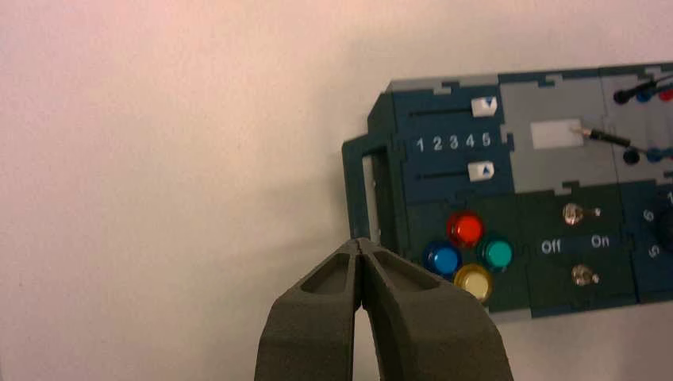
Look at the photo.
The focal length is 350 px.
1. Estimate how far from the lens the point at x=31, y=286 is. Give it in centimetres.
roughly 34.4 centimetres
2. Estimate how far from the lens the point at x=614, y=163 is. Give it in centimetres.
roughly 30.9 centimetres
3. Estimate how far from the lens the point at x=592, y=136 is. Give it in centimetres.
roughly 30.1 centimetres
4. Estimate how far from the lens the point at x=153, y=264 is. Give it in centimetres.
roughly 35.5 centimetres
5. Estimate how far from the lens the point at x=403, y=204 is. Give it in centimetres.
roughly 29.2 centimetres
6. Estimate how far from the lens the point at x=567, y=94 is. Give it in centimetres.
roughly 31.2 centimetres
